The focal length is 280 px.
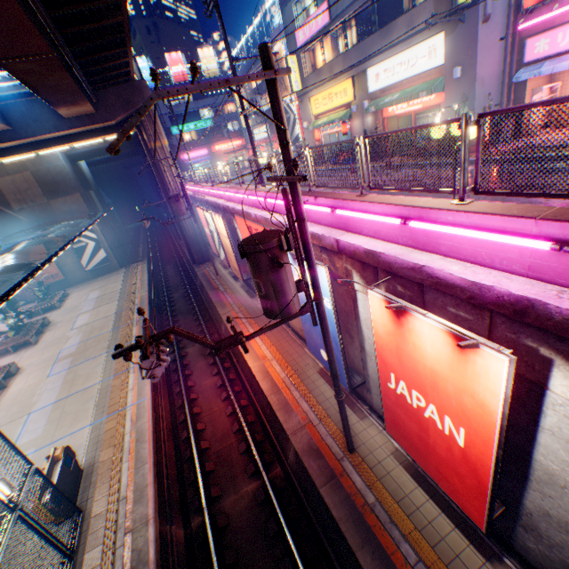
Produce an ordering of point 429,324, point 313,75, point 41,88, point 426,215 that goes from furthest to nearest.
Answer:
point 313,75 > point 41,88 > point 426,215 > point 429,324

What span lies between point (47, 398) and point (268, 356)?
38.6ft

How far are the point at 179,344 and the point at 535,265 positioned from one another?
18.5m

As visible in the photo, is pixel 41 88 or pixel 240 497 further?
pixel 41 88

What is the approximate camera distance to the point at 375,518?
7047 mm

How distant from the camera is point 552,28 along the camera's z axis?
38.2 ft

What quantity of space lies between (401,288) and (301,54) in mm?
25019

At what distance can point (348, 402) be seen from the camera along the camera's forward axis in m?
10.2

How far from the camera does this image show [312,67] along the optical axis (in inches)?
901

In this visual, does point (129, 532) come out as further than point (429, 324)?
Yes

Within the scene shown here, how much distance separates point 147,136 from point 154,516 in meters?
25.3

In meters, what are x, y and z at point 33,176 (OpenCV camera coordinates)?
(-25.08, -10.79, 28.41)

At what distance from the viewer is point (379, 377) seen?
672 cm

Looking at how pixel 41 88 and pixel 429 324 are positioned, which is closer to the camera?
pixel 429 324

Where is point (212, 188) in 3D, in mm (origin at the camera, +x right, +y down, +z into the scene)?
(-5336, -7039, 20953)

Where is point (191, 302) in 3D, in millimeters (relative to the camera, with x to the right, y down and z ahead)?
(-7720, 1514, 23641)

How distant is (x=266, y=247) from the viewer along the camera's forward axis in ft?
16.3

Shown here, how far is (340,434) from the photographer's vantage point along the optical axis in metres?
9.18

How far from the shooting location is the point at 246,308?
18062mm

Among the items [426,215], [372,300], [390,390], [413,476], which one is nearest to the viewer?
[426,215]

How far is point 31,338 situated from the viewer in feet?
67.4

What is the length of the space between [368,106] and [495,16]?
276 inches

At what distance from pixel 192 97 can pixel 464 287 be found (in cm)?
6097
